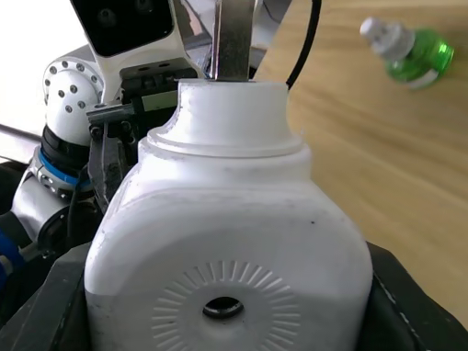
> Which side of the image is free of the white cap at pixel 392,39, right or left?
left
> Looking at a transparency of this image from the side where it reads correctly, is the bottle at pixel 416,55 to the right or left?
right
> Should a centred tool travel away from or towards the right side of the frame to grab the white cap at pixel 392,39?
towards
